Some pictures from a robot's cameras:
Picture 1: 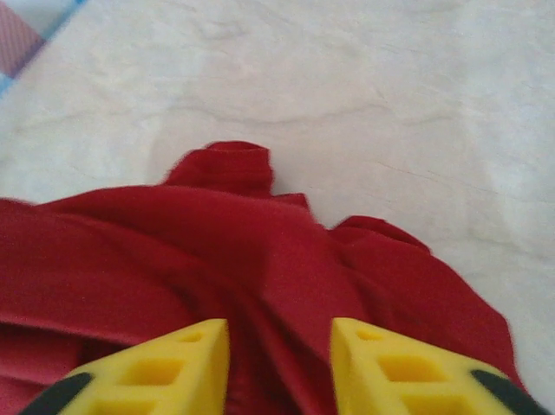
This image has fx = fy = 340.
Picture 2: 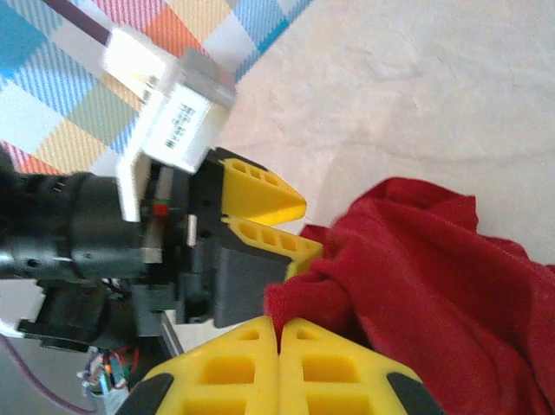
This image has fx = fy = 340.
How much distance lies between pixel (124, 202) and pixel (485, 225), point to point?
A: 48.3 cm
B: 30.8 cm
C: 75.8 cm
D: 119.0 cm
B: 30.8 cm

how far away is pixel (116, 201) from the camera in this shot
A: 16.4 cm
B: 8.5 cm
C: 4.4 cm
A: 16.4 cm

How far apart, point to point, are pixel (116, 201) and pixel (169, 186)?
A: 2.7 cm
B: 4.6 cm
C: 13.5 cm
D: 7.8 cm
A: 2.7 cm

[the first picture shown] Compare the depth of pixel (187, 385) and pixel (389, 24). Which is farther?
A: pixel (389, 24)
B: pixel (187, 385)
A: pixel (389, 24)

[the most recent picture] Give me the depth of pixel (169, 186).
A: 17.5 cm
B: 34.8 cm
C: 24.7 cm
A: 17.5 cm

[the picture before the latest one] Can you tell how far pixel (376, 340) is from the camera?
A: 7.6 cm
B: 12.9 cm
A: 7.6 cm

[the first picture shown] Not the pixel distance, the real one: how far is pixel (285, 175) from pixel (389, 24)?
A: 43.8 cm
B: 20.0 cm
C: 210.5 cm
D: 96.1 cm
B: 20.0 cm

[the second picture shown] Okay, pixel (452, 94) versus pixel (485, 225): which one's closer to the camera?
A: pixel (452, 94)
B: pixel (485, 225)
B: pixel (485, 225)

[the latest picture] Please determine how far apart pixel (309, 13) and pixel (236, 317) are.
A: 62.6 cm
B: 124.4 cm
A: 62.6 cm

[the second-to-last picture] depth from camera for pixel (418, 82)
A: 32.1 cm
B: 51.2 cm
A: 32.1 cm

